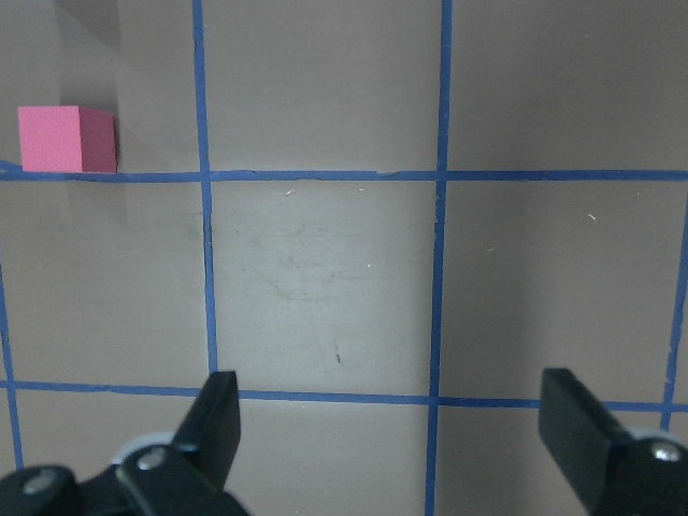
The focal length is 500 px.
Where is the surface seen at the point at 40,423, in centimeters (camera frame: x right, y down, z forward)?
(-36.2, 19.4, 58.0)

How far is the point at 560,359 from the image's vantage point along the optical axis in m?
0.520

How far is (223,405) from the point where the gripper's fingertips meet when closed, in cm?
5.5

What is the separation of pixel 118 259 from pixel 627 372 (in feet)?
1.796

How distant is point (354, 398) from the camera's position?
0.545m

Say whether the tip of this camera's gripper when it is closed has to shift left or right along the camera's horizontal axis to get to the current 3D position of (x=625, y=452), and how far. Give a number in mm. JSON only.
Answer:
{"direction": "right", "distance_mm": 45}

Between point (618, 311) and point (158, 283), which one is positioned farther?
point (158, 283)

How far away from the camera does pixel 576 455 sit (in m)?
0.120

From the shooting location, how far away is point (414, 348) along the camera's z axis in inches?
20.90

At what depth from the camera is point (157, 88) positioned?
0.506m

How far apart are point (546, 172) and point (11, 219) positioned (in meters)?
0.563

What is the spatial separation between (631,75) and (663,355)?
0.279 m

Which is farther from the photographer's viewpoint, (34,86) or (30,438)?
(30,438)

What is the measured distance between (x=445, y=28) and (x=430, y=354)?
32.4cm

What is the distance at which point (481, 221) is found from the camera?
1.651 ft

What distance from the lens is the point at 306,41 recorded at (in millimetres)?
487

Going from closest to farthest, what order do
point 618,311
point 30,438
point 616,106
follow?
point 616,106 → point 618,311 → point 30,438

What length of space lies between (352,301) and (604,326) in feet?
0.849

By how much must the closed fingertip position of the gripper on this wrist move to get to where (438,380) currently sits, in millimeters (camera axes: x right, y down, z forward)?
(79, 93, 375)

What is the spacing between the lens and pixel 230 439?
135mm

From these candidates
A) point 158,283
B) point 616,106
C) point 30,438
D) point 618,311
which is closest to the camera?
point 616,106

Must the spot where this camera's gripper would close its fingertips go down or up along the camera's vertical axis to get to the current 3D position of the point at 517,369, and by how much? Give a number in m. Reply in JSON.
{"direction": "down", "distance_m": 0.080}

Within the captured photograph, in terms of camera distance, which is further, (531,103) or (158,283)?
(158,283)

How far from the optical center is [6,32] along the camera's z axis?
1.668ft

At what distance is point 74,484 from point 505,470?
0.534 meters

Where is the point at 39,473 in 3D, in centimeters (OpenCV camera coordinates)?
(-5.8, 4.0, 9.3)

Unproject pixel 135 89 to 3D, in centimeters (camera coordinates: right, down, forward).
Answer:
(-22.0, -16.9, 50.8)
